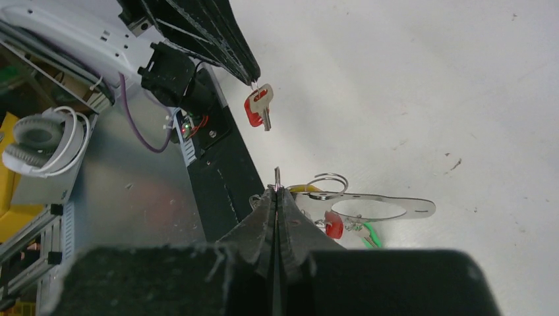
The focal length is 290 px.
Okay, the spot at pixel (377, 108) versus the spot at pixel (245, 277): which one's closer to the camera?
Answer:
The spot at pixel (245, 277)
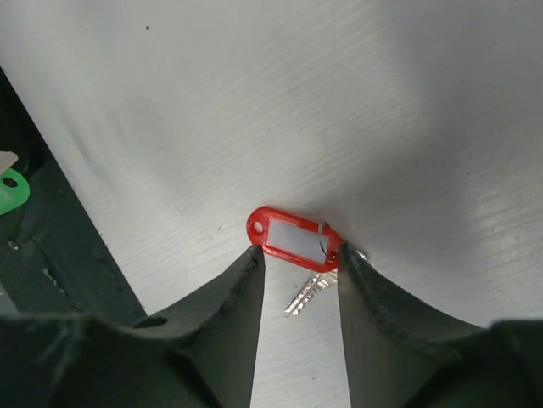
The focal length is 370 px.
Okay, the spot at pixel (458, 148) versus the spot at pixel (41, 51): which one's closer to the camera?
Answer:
The spot at pixel (458, 148)
